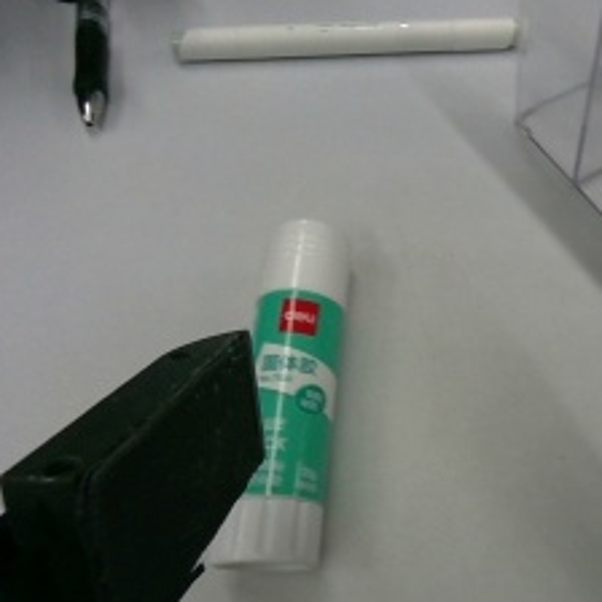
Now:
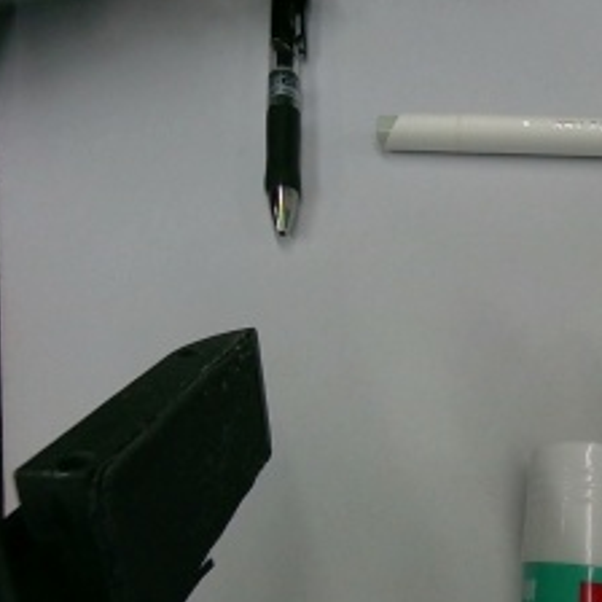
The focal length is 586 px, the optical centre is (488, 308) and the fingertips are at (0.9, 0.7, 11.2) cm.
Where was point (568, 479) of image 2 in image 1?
[288, 242]
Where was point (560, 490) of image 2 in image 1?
[282, 248]
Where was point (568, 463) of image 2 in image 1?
[290, 232]
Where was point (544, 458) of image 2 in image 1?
[276, 236]
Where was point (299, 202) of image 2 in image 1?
[106, 102]
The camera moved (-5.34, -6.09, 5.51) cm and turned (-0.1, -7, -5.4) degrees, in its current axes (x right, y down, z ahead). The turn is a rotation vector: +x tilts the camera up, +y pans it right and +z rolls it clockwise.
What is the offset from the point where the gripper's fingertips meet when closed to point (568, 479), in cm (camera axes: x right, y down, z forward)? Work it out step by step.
Match in image 1: (288, 242)
Lens distortion: small
Without the rotation = (288, 242) rotated by (0.1, 7, 5.4) degrees = (372, 228)
Disparity in y = 228 - 479 = -251 px
Pixels from centre = 228 - 308 = -80 px
Depth = (focal length * move down - pixels from centre * move ahead) / disparity = (586 * (-6.09) - (-80) * 5.51) / (-251) = (-3568.74 - (-440.8)) / (-251) = -3127.94 / (-251) = 12.5 cm
Right of the camera = (x - centre x) * depth / focal length = (568 - 488) * 12.5 / 586 = 1.7 cm
Down from the camera = (y - centre y) * depth / focal length = (479 - 308) * 12.5 / 586 = 3.6 cm
Offset = (right, down, depth) - fingertips = (1.7, 3.6, 12.5) - (0.9, 0.7, 11.2) = (0.8, 2.9, 1.3) cm
Would the fingertips close on that exact spot? no
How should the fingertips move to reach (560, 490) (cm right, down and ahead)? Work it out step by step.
Match in image 1: (282, 248)
Lens distortion: small
Without the rotation = (282, 248) rotated by (0.1, 7, 5.4) degrees = (366, 234)
Disparity in y = 234 - 490 = -256 px
Pixels from centre = 234 - 308 = -74 px
Depth = (focal length * move down - pixels from centre * move ahead) / disparity = (586 * (-6.09) - (-74) * 5.51) / (-256) = (-3568.74 - (-407.74)) / (-256) = -3161 / (-256) = 12.3 cm
Right of the camera = (x - centre x) * depth / focal length = (560 - 488) * 12.3 / 586 = 1.5 cm
Down from the camera = (y - centre y) * depth / focal length = (490 - 308) * 12.3 / 586 = 3.8 cm
Offset = (right, down, depth) - fingertips = (1.5, 3.8, 12.3) - (0.9, 0.7, 11.2) = (0.6, 3.1, 1.1) cm
Would the fingertips close on that exact spot? no
